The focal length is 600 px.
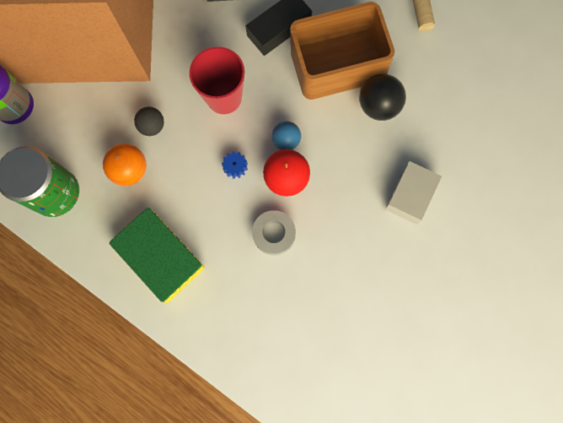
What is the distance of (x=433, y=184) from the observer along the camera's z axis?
830 millimetres

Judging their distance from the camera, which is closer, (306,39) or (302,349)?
(302,349)

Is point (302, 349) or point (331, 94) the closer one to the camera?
point (302, 349)

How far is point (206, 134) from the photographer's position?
887 mm

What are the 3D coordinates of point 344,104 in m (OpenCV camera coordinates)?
(0.094, -0.160, 0.892)

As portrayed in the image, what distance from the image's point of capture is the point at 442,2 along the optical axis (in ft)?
3.03

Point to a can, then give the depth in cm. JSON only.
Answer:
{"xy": [36, 181], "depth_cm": 76.2}

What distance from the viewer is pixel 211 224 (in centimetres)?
85.9

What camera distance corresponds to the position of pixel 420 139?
0.88 meters

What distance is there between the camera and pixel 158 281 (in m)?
0.81

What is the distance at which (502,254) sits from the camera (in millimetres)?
842

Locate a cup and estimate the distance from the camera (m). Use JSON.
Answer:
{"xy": [218, 78], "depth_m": 0.889}

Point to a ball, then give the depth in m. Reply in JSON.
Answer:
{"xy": [148, 121], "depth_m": 0.849}

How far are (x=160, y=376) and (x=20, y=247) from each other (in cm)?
50.7

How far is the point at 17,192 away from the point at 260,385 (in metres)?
0.41

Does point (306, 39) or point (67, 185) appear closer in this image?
point (67, 185)

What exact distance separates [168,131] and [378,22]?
0.34m

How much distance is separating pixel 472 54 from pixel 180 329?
59.2 centimetres

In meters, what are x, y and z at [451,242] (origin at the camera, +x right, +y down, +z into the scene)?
(0.240, 0.044, 0.847)

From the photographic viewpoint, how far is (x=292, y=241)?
2.732ft
